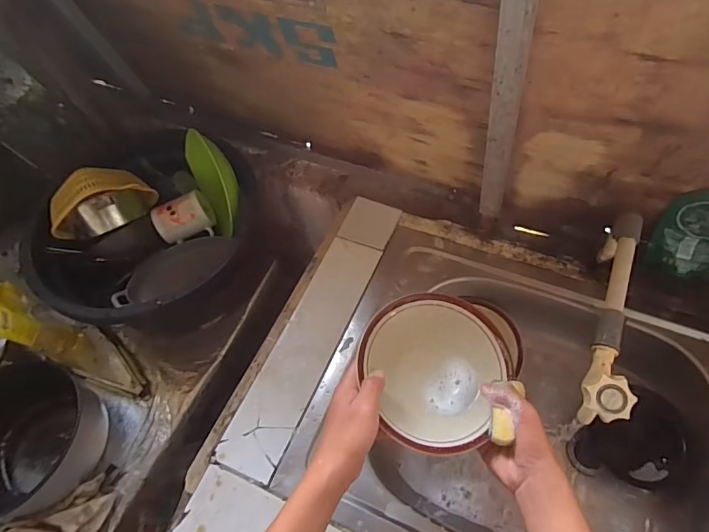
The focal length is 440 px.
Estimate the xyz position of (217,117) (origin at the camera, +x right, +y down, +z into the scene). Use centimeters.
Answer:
(-29.1, -32.1, 98.8)

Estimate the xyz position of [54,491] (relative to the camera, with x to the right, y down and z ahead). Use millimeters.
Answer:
(-466, 354, 739)

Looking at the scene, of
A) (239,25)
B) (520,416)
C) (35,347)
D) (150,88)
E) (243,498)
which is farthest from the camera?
(150,88)

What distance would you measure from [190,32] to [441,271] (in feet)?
1.900

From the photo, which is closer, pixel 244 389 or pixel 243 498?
pixel 243 498

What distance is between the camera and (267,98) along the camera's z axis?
835 millimetres

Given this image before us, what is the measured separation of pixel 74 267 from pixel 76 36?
43.0 centimetres

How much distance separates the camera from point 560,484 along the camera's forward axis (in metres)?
0.412

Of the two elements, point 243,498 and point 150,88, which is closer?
point 243,498

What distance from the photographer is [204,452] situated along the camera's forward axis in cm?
64.5

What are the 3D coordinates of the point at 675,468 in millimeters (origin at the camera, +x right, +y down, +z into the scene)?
(469, 295, 606)

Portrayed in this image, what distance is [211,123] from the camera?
1.009m

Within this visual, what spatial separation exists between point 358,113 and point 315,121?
11.3cm

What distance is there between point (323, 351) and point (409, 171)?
0.348 metres

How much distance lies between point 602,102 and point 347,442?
47.0 cm

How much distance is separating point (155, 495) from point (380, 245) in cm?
84.1

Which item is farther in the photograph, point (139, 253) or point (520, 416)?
point (139, 253)

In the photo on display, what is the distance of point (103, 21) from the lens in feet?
2.889

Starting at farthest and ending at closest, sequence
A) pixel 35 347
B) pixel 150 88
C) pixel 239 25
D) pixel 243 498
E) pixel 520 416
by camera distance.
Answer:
1. pixel 150 88
2. pixel 35 347
3. pixel 239 25
4. pixel 243 498
5. pixel 520 416

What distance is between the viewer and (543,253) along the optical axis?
2.426ft

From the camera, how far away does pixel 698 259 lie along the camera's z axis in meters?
0.624

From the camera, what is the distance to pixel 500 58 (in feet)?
1.520

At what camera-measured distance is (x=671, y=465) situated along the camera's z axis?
0.611m
